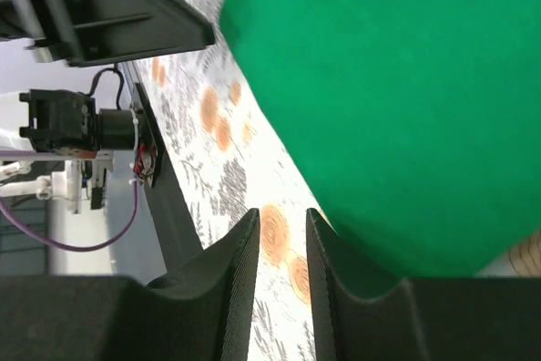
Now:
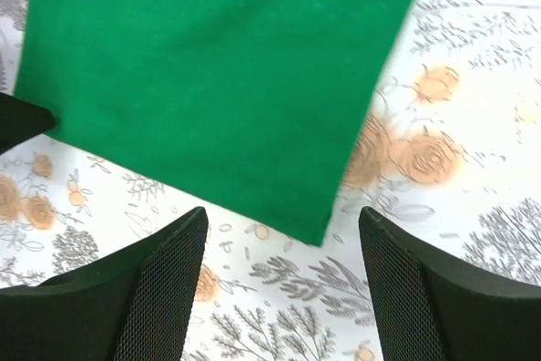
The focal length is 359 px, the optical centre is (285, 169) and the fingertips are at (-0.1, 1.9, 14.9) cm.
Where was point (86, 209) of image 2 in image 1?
[249, 148]
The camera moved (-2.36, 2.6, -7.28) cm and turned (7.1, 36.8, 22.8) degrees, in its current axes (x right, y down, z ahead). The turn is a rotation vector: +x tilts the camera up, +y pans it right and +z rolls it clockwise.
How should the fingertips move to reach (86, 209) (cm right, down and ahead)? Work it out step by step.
Match in image 1: (249, 148)
Lens distortion: small
Corrected for the turn = (249, 148) rotated by (-7.1, -36.8, -22.8) degrees = (-34, 273)
Shift in x = -34 − 86 = -120 px
Pixels from centre = -34 − 285 = -319 px
Depth = (focal length × move right − pixels from centre × move ahead) / shift = (359 × (-2.36) − (-319) × (-7.28)) / (-120) = (-847.24 − 2322.32) / (-120) = -3169.56 / (-120) = 26.4 cm
Right of the camera = (x − centre x) × depth / focal length = (86 − 285) × 26.4 / 359 = -14.6 cm
Down from the camera = (y − centre y) × depth / focal length = (209 − 169) × 26.4 / 359 = 2.9 cm
Offset = (right, down, depth) − fingertips = (-14.6, 2.9, 26.4) − (-0.1, 1.9, 14.9) = (-14.5, 1.0, 11.5) cm
Is that point where the fingertips would close? no
